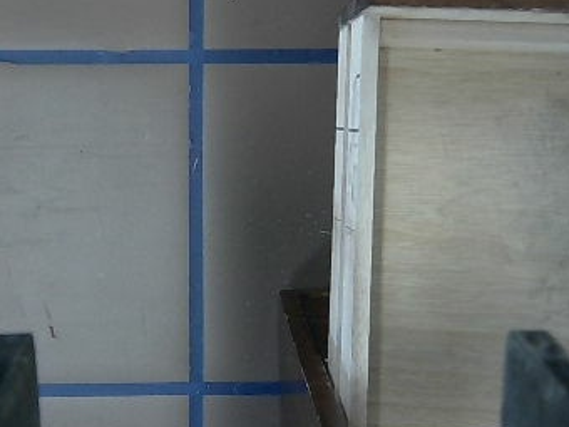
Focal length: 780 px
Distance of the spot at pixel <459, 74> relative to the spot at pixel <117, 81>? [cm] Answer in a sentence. The straight-line distance between the spot at pixel <117, 81> and the spot at pixel <459, 74> is 22.2cm.
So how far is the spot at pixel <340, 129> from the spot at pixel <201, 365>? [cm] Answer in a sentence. As the crow flies, the spot at pixel <340, 129> to the spot at pixel <201, 365> is 22.8cm.
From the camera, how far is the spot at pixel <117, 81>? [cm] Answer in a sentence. Measured from the camera, the spot at pixel <117, 81> is 51.2cm away.
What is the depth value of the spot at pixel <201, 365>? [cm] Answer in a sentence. The distance from the camera to the spot at pixel <201, 365> is 56.4cm.
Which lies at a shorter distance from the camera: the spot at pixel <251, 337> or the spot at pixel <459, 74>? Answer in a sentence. The nearer to the camera, of the spot at pixel <251, 337> and the spot at pixel <459, 74>, is the spot at pixel <459, 74>.
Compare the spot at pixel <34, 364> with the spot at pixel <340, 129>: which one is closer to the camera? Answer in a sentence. Out of the spot at pixel <34, 364> and the spot at pixel <340, 129>, closest to the camera is the spot at pixel <34, 364>.
